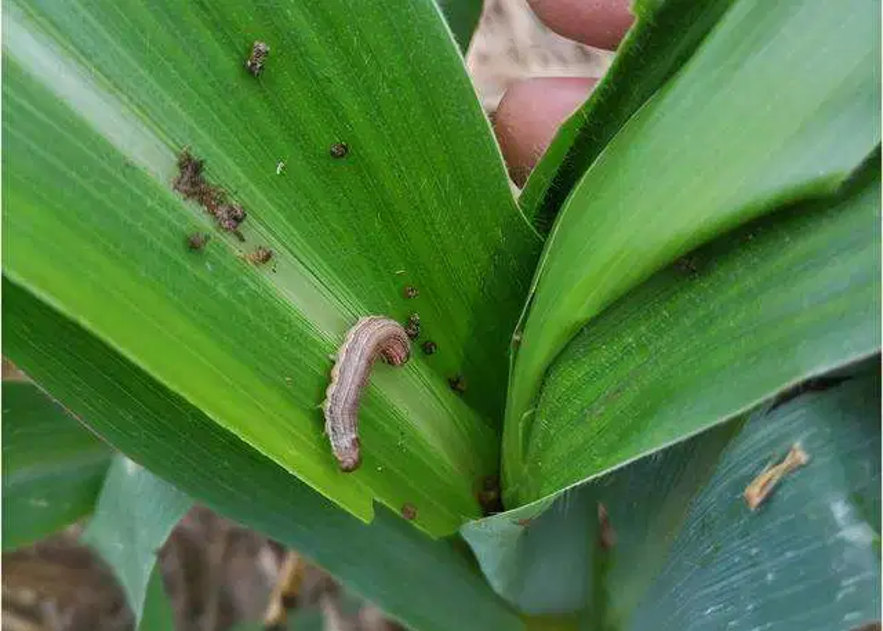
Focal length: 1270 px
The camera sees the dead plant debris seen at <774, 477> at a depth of 8.4 in.
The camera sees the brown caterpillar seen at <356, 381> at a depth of 8.1 in.
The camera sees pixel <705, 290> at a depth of 7.8 in.
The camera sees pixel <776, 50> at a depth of 7.3 in.
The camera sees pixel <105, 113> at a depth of 7.3 in.
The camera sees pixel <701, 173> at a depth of 7.4 in.
